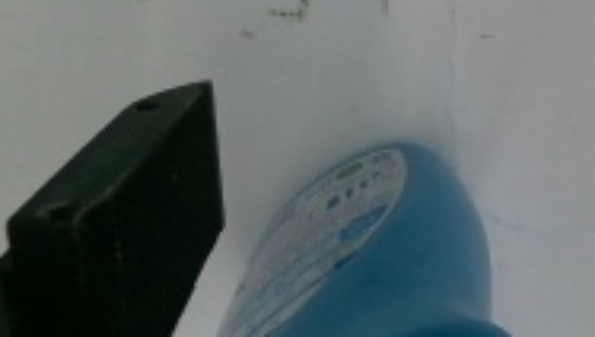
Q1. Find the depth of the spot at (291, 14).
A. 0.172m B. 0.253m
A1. B

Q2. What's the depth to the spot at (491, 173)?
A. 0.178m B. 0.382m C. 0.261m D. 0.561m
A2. C

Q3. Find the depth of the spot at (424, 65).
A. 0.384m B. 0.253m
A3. B

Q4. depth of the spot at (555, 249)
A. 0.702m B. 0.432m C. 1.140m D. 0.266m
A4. D

